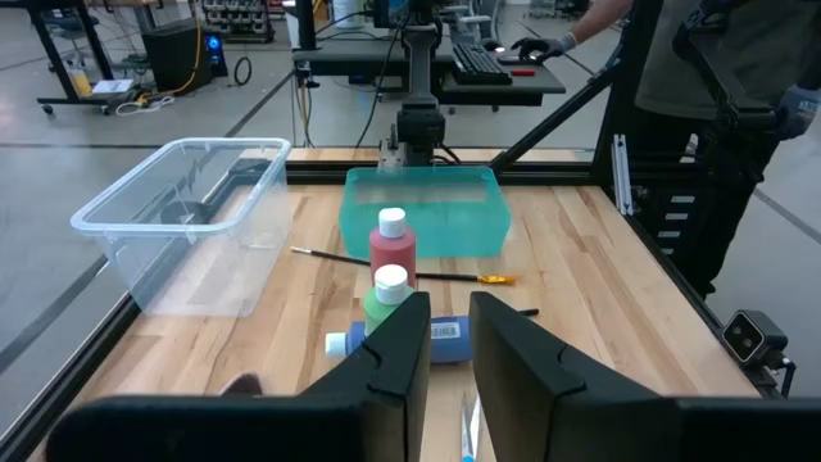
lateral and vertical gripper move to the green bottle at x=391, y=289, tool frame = 0.03 m to the left, 0.10 m down
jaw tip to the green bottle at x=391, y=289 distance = 0.23 m
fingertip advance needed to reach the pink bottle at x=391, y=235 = 0.30 m
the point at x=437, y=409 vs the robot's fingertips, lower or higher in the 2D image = lower
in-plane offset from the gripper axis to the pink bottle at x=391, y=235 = 0.03 m to the left, 0.09 m down
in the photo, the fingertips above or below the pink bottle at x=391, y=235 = below
